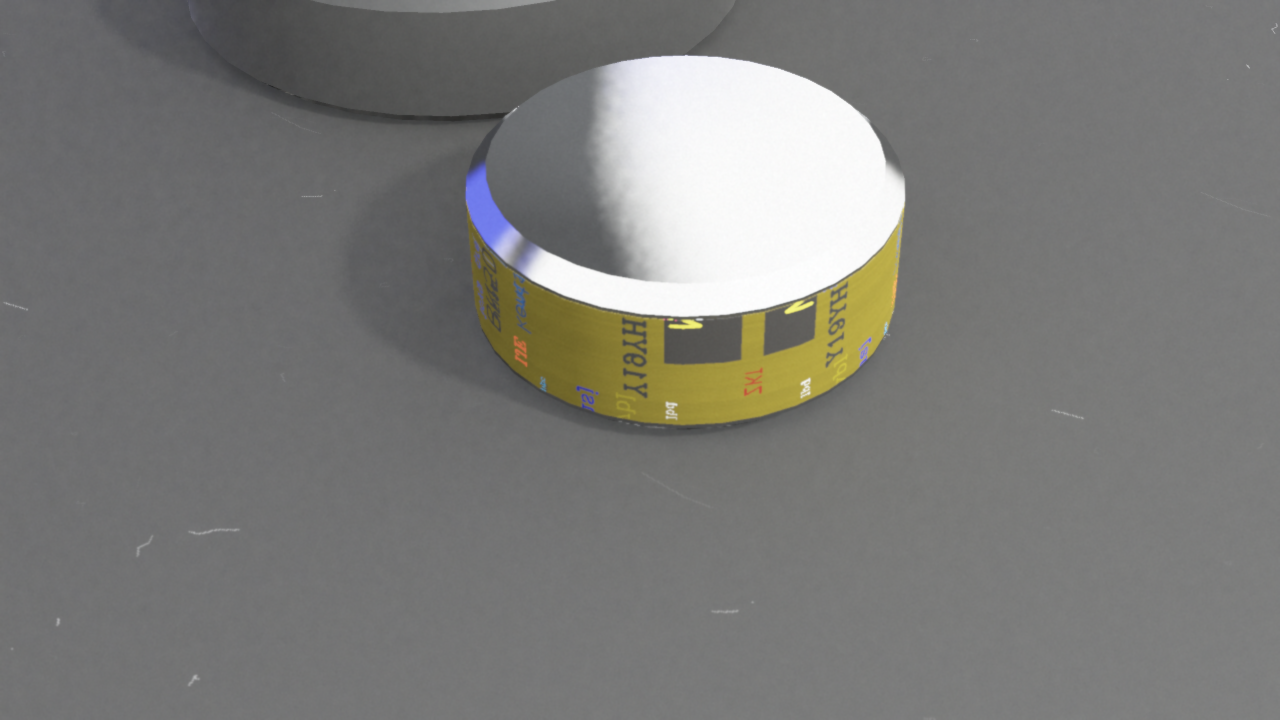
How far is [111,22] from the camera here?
46.8 centimetres

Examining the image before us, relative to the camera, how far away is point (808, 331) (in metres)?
0.337

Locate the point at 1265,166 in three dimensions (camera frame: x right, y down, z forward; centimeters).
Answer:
(14.0, -4.3, 41.4)

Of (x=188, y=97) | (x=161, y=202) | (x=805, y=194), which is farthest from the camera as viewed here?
(x=188, y=97)

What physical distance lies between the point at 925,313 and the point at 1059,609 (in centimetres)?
8.1

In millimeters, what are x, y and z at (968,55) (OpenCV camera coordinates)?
(80, -74, 451)

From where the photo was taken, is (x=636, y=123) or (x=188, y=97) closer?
(x=636, y=123)

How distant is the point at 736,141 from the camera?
1.186 feet

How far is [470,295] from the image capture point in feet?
1.253

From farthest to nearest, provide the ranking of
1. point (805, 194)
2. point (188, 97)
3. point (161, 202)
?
point (188, 97) → point (161, 202) → point (805, 194)

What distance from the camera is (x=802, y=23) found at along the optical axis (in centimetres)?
46.4

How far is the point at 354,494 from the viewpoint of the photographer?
1.109 feet

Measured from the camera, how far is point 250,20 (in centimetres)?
42.8

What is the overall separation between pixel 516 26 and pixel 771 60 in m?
0.070

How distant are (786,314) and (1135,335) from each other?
82 mm

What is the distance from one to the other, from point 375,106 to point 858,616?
0.181m

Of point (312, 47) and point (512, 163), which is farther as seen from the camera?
point (312, 47)

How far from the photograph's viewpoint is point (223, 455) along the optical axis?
1.136ft

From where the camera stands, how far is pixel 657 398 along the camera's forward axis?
1.116ft

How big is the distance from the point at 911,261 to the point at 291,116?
15.0 centimetres

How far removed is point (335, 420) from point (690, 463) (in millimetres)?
69

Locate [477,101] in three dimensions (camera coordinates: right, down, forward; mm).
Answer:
(-37, -59, 424)
